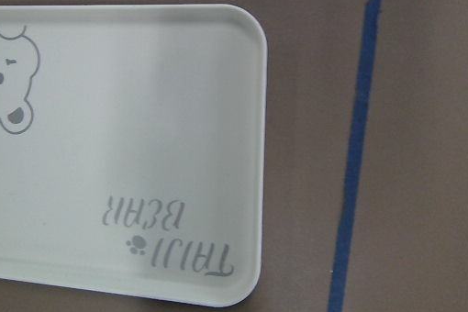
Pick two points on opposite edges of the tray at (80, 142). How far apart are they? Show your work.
Physical size ≈ 22.5 cm
Edge pixels: (76, 288), (83, 6)
Size in pixels = √((83 - 76)² + (288 - 6)²) = 282 px
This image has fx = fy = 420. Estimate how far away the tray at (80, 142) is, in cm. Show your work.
Depth = focal length · physical size / size in pixels = 420 · 22.5 / 282 = 33.5 cm
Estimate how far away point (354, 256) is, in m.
0.305
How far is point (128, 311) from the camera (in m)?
0.335
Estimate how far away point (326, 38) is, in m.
0.308
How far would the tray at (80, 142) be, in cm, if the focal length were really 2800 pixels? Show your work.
Depth = focal length · physical size / size in pixels = 2800 · 22.5 / 282 = 223.4 cm
